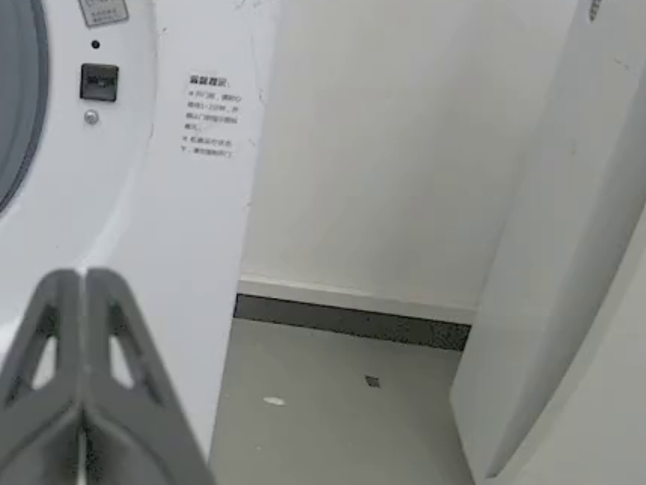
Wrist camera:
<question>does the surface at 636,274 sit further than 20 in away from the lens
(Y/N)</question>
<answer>Y</answer>
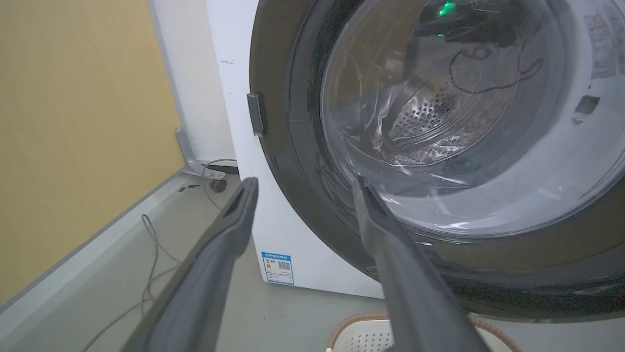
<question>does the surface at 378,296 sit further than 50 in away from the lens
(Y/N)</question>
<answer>N</answer>
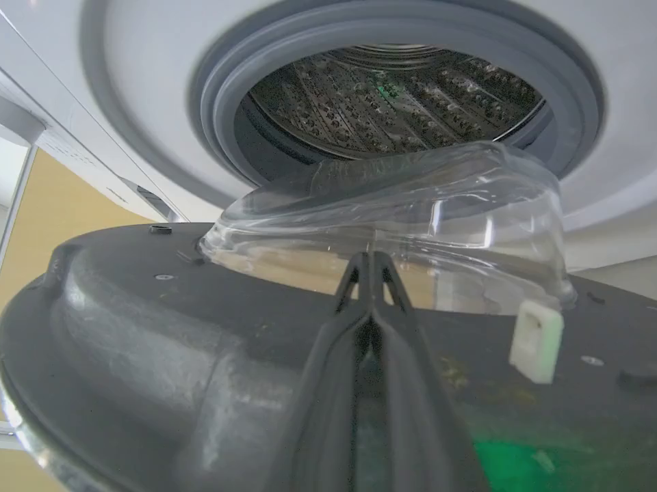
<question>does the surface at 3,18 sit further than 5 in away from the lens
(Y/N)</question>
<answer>Y</answer>
